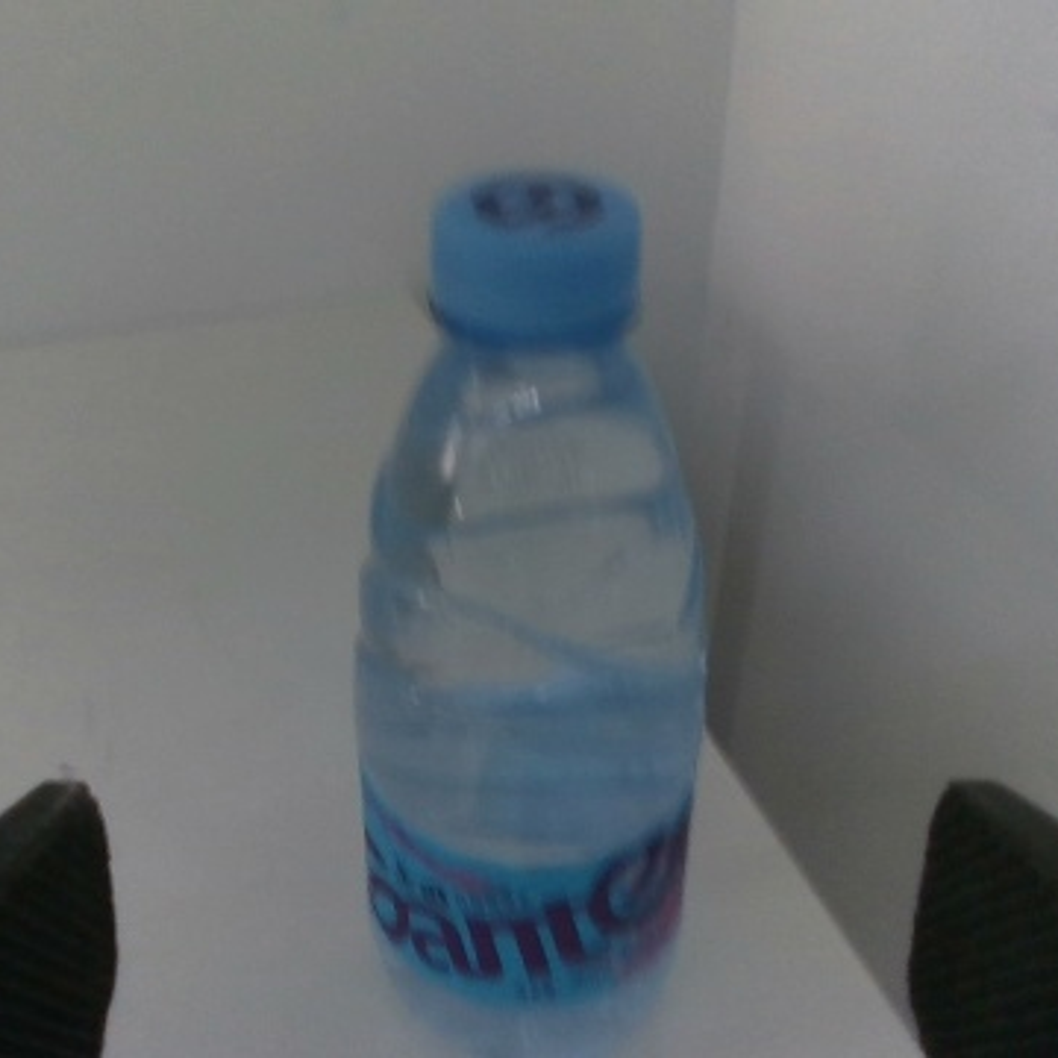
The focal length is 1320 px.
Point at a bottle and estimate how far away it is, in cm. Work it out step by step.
Location: (486, 894)
Endpoints: (362, 614), (700, 614)
Size in pixels = 700 - 362 = 338 px
True size: about 5.6 cm
Depth = focal length * true size / size in pixels = 1320 * 5.6 / 338 = 21.9 cm
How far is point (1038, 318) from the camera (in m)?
0.41
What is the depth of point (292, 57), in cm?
51.2
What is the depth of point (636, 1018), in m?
0.28
